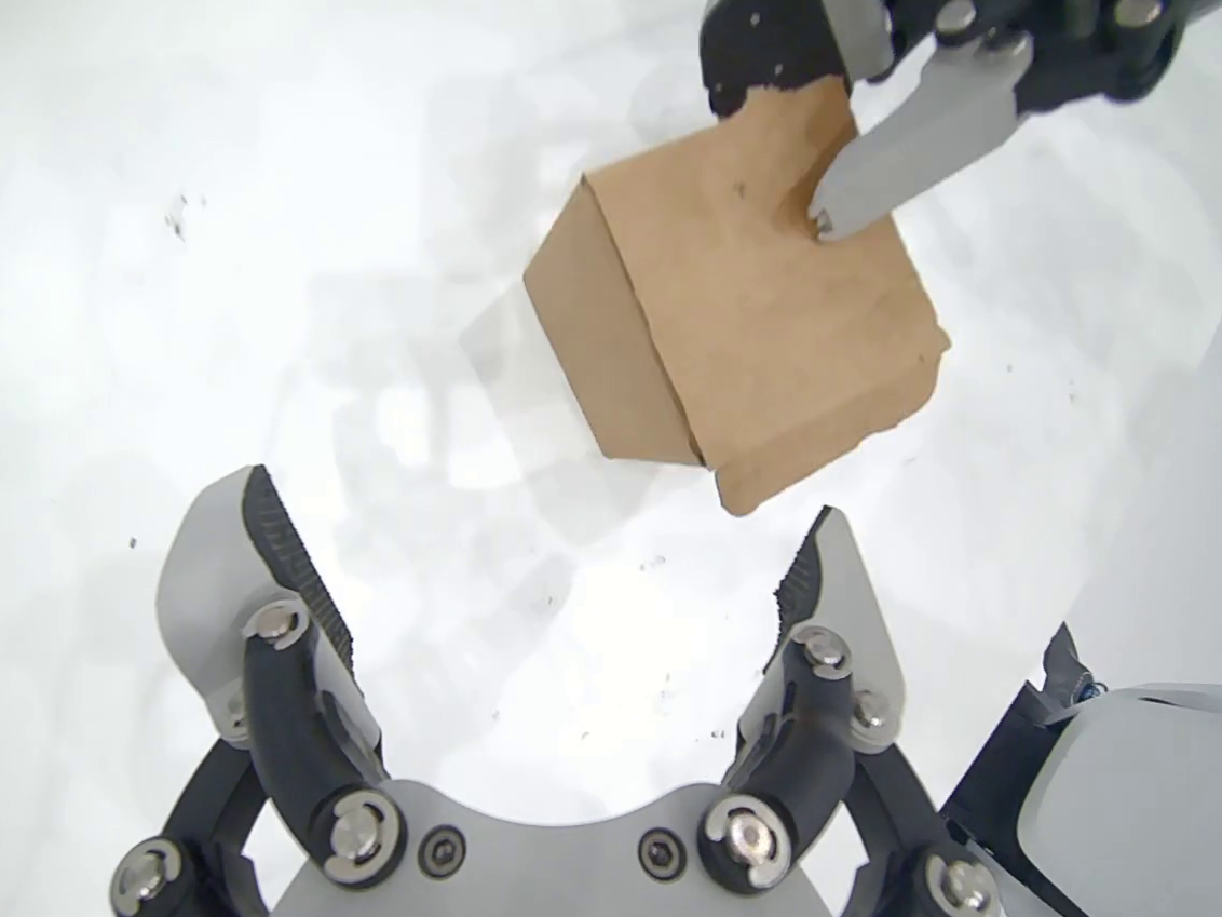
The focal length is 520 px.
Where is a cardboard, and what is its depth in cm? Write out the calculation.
Position in the image: (705, 331)
Opposite edges: (664, 145), (817, 468)
Span in the image = sqrt((817 - 664)^2 + (468 - 145)^2) = 357 px
True span ≈ 9.4 cm
Distance from the camera = focal length * true span / span in the image = 520 * 9.4 / 357 = 13.7 cm
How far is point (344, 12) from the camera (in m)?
0.176
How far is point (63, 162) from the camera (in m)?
0.161
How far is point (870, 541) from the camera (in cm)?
24.8
